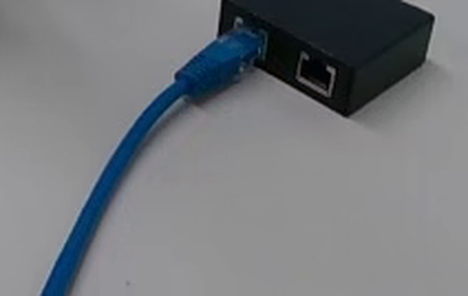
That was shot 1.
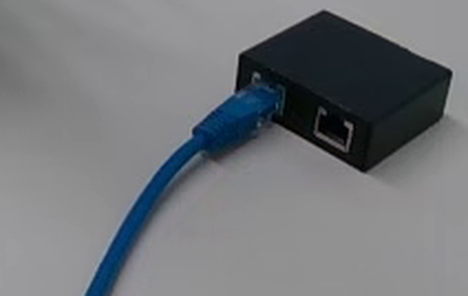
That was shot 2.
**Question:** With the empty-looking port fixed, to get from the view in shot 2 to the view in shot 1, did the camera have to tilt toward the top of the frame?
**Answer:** no

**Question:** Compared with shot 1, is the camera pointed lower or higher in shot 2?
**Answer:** higher

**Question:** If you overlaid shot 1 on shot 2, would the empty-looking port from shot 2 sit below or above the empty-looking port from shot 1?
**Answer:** below

